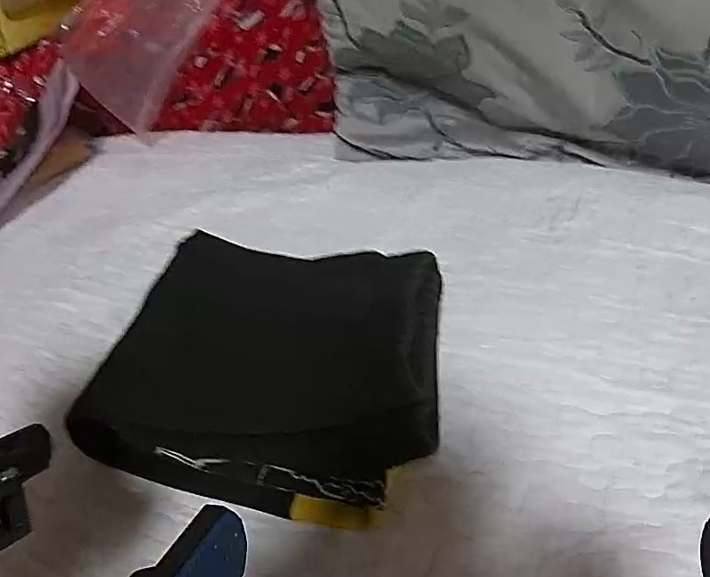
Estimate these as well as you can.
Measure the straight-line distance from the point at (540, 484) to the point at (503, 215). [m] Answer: approx 0.224 m
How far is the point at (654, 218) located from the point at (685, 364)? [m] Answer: About 0.152 m, straight-line.
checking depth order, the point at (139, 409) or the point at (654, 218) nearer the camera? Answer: It's the point at (139, 409).
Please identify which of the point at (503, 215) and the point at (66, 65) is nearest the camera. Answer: The point at (503, 215) is in front.
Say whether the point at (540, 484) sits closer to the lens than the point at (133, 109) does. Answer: yes
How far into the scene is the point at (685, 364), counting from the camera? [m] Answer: Somewhere near 0.259 m.
